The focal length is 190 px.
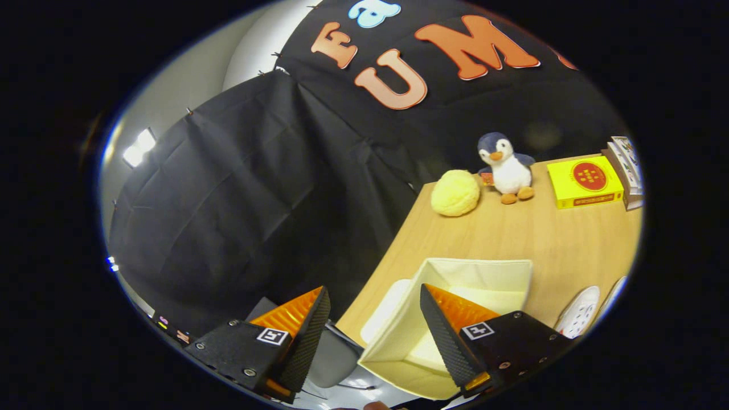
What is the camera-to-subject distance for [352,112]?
0.907 metres

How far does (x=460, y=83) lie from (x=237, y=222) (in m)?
1.141

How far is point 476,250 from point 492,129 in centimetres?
52.6

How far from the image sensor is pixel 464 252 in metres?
0.452

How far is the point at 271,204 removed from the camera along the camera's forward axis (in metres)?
0.816

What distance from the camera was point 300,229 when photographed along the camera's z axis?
89.2cm

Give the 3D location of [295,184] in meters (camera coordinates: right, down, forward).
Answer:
(-0.380, -0.165, 0.883)

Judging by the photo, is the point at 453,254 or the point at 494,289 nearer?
the point at 494,289

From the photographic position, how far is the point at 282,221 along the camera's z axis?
841 mm

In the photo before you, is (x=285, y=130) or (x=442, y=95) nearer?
(x=442, y=95)

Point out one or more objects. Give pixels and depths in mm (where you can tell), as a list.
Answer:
- yellow ball (454,193): 508 mm
- yellow carton (585,181)
- box (486,286): 283 mm
- toy penguin (507,168): 402 mm
- wooden table (512,239): 364 mm

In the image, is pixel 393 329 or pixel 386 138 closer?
pixel 393 329

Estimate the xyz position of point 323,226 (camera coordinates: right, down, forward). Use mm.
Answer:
(-248, 83, 957)

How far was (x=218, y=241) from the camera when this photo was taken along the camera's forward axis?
2.122ft

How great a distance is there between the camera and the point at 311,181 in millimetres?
926

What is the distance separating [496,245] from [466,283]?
16.9 centimetres

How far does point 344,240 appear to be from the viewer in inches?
40.10

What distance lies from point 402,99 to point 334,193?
2.131 feet
